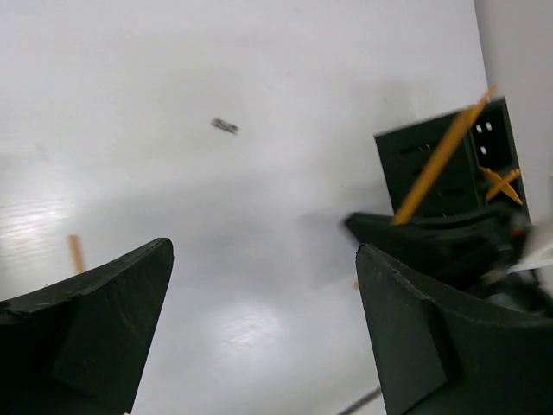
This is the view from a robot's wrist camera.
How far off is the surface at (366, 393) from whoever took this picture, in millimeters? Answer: 463 mm.
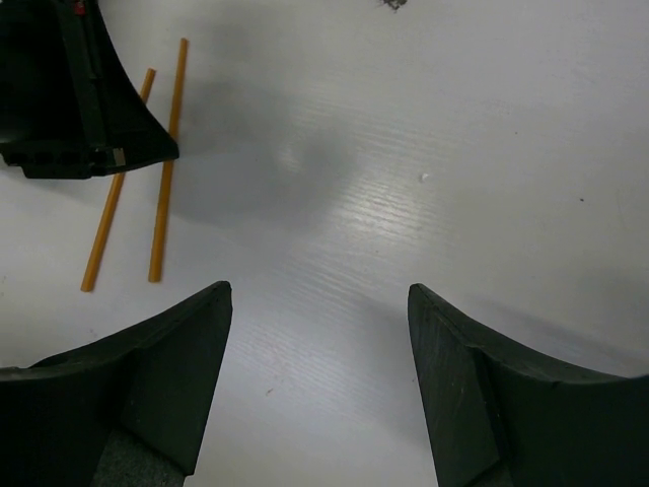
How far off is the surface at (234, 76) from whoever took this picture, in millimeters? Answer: 289 mm.
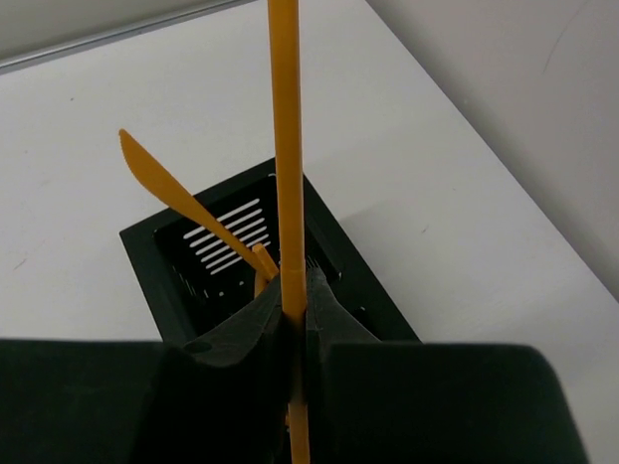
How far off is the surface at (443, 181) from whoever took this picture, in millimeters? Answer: 376 mm.
